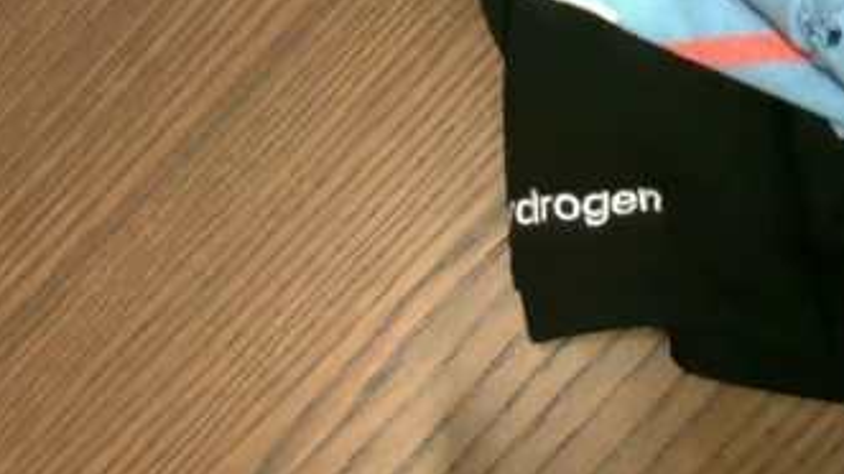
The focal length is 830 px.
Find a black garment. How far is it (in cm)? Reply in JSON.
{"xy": [812, 266], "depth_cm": 21.0}
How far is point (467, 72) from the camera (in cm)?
24.1
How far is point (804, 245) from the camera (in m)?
0.210
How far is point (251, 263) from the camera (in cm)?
25.0
